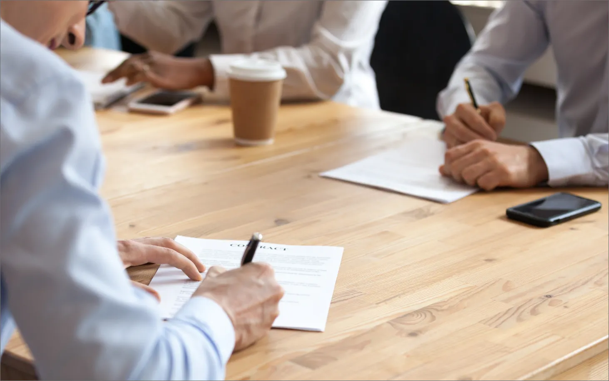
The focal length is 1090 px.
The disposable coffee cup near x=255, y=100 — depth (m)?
Around 1.646 m.
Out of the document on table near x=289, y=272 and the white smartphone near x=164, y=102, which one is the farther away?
The white smartphone sits farther back.
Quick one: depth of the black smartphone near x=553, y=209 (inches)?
55.6 in, roughly.
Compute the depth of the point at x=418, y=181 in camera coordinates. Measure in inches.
Close to 59.8 in.
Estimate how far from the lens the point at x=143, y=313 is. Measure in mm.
I'd estimate 924 mm.
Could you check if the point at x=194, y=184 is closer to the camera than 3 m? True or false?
true
